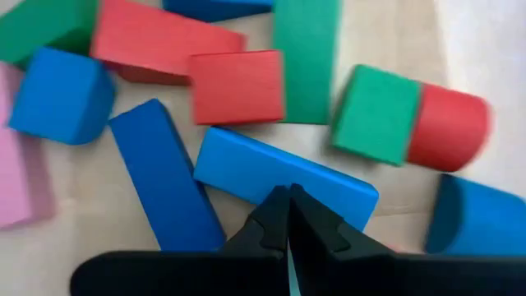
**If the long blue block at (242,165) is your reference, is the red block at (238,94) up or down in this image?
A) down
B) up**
B

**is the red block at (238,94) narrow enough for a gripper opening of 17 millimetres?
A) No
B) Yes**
A

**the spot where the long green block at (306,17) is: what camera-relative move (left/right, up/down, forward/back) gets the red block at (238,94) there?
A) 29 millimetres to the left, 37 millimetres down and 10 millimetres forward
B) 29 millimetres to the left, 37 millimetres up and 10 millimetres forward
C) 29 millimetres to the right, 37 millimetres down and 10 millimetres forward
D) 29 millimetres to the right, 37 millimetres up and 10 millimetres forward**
D

